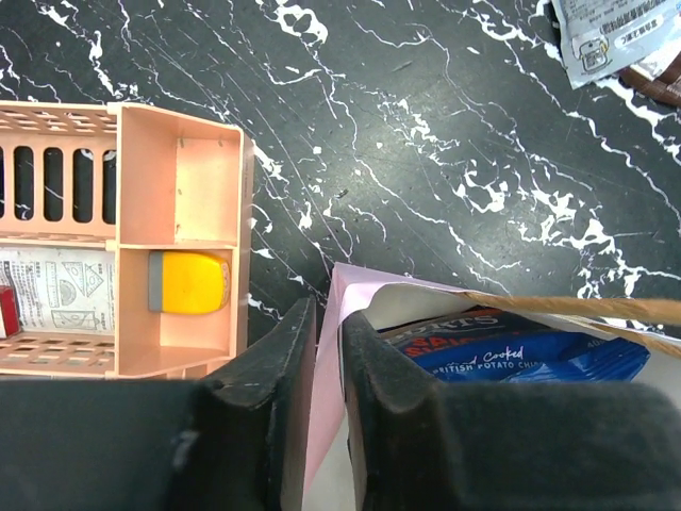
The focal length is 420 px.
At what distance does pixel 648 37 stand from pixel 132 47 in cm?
38.3

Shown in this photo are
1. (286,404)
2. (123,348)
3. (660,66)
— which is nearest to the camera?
(286,404)

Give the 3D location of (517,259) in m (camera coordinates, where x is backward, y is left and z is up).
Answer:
(-0.333, -0.148, -0.001)

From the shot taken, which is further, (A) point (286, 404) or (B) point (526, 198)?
(B) point (526, 198)

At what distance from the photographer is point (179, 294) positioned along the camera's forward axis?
0.939 ft

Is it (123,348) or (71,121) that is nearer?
(123,348)

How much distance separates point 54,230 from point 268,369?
322 millimetres

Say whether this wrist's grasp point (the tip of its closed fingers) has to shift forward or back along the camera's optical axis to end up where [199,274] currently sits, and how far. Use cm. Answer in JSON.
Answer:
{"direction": "forward", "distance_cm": 13.5}

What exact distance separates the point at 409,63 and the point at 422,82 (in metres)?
0.018

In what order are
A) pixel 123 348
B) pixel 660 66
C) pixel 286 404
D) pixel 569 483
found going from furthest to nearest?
pixel 660 66
pixel 123 348
pixel 286 404
pixel 569 483

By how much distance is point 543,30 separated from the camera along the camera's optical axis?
1.046 feet

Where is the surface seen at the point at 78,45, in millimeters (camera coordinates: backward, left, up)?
(-322, 199, 166)

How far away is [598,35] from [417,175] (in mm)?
162

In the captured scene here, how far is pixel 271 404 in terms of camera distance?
0.195 ft

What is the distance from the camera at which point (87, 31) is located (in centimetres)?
32.1

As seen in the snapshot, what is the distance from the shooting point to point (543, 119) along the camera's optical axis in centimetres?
32.4

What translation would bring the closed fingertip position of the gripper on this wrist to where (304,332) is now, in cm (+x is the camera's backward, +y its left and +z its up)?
(4.0, 0.5, -0.1)

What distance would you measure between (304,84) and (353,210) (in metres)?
0.105

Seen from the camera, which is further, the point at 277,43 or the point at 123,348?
the point at 277,43

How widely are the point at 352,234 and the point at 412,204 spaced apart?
0.173 ft

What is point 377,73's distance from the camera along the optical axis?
322 millimetres

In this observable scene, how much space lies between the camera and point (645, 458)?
0.099ft

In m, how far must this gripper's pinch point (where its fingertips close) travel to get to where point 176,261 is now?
0.171

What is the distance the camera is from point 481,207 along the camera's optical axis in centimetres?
33.0

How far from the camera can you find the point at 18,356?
0.279 meters

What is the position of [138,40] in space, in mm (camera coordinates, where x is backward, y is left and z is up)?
(-321, 151, 169)

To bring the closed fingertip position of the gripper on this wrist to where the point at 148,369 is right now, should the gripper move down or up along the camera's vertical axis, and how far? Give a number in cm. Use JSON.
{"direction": "down", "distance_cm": 5.2}
